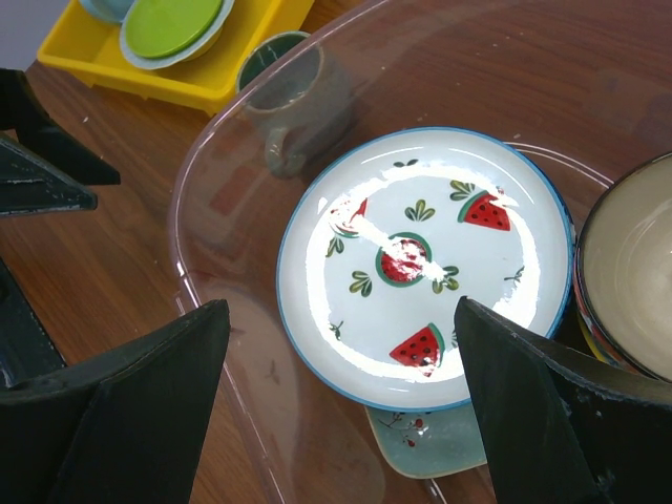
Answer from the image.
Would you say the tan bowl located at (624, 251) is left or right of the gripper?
right
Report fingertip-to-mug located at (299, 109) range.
approx. 0.204m
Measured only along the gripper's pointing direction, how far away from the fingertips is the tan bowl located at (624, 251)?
approx. 0.065m
